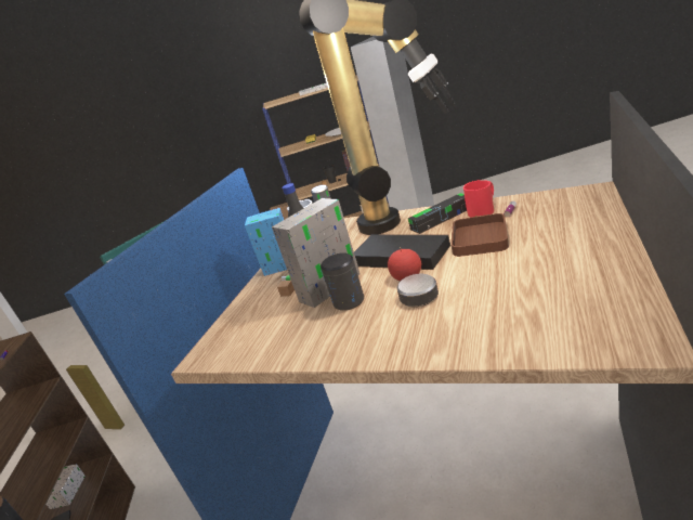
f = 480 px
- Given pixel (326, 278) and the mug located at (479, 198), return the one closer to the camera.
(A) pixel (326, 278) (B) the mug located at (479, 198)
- (A)
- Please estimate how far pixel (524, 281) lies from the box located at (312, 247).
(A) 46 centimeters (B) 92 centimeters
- (A)
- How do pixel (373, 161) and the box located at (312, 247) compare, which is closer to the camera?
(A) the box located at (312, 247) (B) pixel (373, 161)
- (A)
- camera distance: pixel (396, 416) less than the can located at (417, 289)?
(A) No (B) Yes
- (A)
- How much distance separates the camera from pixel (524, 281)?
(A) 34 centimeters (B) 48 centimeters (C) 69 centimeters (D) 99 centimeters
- (D)
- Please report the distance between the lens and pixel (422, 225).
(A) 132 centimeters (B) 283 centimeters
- (A)
